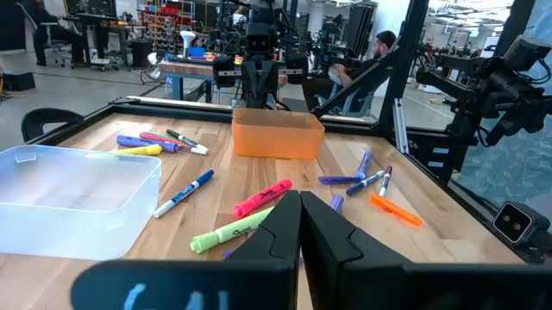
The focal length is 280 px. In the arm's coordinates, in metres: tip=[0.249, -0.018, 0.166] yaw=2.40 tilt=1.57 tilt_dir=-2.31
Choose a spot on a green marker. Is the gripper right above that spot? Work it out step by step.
Green marker: pixel (203, 241)
Spot straight below the gripper: below the image
Gap right in the image ≈ -0.078 m
Gap up in the image ≈ 0.165 m
Image right, in the arm's axes = (cos(yaw), sin(yaw)) = (cos(2.40), sin(2.40)) = (-0.737, 0.675)
Image up, in the arm's axes = (-sin(yaw), cos(yaw)) = (-0.675, -0.737)
Move = gap right × image right + gap up × image up = -0.078 × (-0.737, 0.675) + 0.165 × (-0.675, -0.737) = (-0.054, -0.174) m
New position = tip + move = (0.249, -0.018) + (-0.054, -0.174) = (0.195, -0.192) m
Distance to move = √((-0.054)² + (-0.174)²) = 0.182 m
Lined up (within 0.02 m)? 0.182 ≥ 0.02, so no
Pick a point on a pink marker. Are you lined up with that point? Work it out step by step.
Pink marker: pixel (244, 207)
Spot straight below the gripper: below the image
Gap right in the image ≈ -0.041 m
Gap up in the image ≈ 0.235 m
Image right, in the arm's axes = (cos(yaw), sin(yaw)) = (cos(2.40), sin(2.40)) = (-0.737, 0.675)
Image up, in the arm's axes = (-sin(yaw), cos(yaw)) = (-0.675, -0.737)
Move = gap right × image right + gap up × image up = -0.041 × (-0.737, 0.675) + 0.235 × (-0.675, -0.737) = (-0.128, -0.201) m
New position = tip + move = (0.249, -0.018) + (-0.128, -0.201) = (0.121, -0.219) m
Distance to move = √((-0.128)² + (-0.201)²) = 0.238 m
Lined up (within 0.02 m)? 0.238 ≥ 0.02, so no
